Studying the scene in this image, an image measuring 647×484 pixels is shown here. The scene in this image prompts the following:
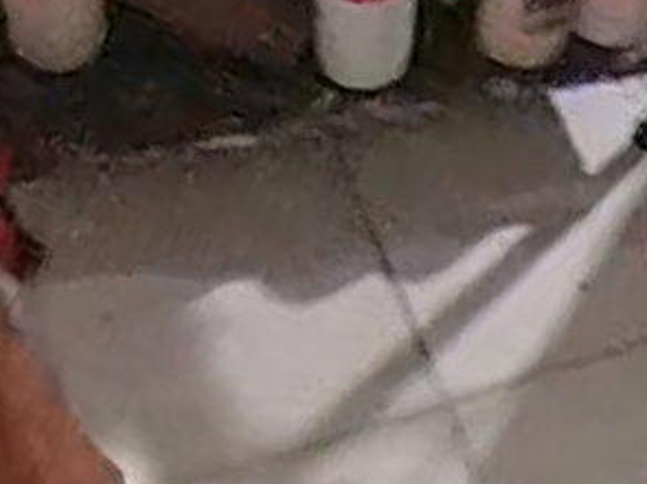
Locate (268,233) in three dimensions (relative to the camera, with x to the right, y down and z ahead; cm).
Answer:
(-6.1, -1.0, 162.6)

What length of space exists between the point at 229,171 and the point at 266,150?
0.169 ft

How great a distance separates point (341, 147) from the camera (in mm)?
1644

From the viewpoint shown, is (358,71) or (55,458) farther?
(358,71)

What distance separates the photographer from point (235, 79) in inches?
60.73

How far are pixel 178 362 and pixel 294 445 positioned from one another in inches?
6.14

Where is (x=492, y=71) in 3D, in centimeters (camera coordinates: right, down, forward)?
(18.9, -19.0, 162.2)

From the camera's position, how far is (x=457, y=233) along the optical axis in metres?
1.62

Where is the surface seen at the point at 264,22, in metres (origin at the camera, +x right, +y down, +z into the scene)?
(-0.063, -0.233, 1.553)

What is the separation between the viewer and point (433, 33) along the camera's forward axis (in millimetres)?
1632

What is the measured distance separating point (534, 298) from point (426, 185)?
6.95 inches

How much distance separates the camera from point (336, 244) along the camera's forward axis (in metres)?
1.62

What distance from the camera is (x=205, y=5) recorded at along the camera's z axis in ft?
5.13

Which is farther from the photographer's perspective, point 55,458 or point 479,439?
point 479,439

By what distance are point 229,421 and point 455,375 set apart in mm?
252

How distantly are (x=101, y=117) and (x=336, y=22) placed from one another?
10.82 inches

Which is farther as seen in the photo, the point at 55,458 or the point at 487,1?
the point at 487,1

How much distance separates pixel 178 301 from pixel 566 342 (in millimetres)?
436

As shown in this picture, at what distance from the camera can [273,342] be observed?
1586mm

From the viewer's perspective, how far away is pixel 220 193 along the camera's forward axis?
1627mm

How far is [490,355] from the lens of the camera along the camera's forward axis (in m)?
1.59
